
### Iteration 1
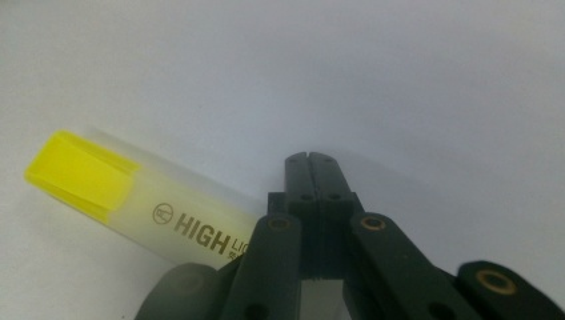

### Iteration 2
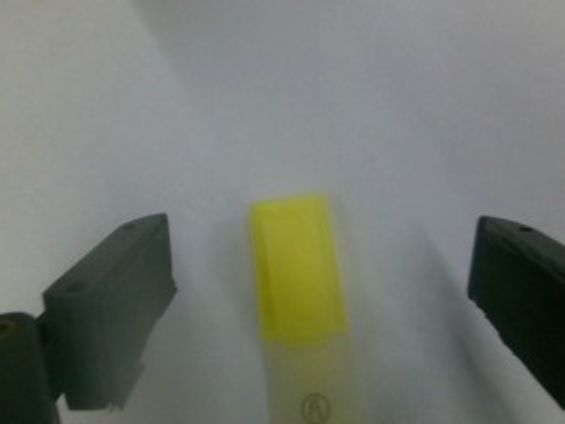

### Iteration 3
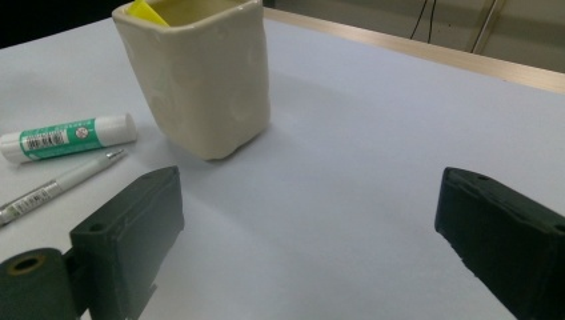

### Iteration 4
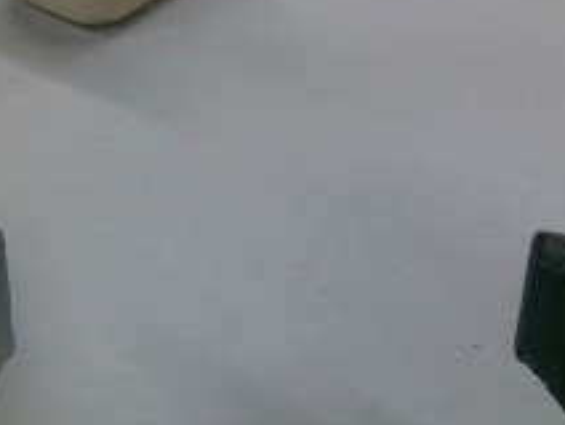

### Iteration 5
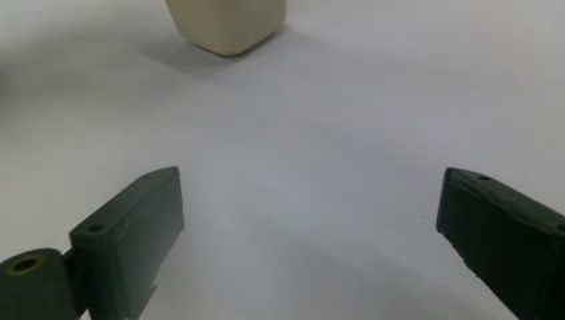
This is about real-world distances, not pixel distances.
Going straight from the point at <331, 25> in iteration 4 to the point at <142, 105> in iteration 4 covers 84 millimetres.
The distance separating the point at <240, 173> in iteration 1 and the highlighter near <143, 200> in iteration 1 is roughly 36 millimetres.
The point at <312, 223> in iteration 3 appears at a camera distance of 190 millimetres.
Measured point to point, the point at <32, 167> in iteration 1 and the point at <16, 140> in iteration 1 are 30 millimetres apart.
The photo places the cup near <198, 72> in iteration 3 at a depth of 175 millimetres.
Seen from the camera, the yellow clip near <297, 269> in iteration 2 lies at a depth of 108 millimetres.
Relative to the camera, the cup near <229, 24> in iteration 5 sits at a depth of 213 millimetres.
